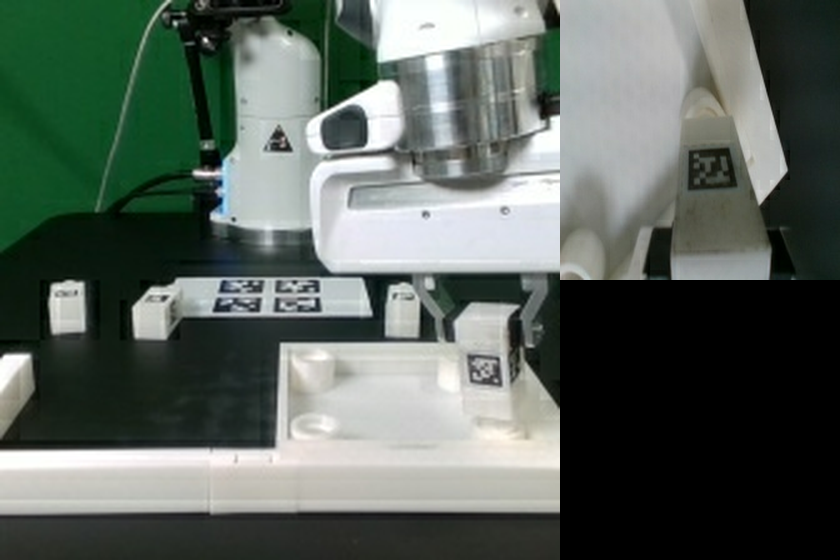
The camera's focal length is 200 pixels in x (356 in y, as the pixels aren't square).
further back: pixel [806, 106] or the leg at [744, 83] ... pixel [806, 106]
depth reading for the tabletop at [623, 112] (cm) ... 14.9
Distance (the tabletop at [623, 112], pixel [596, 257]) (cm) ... 6.6
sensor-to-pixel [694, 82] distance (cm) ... 15.3
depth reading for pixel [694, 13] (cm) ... 13.8
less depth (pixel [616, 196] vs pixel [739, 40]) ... pixel [739, 40]
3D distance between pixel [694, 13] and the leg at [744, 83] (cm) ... 4.5
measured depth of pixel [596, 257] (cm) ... 15.4
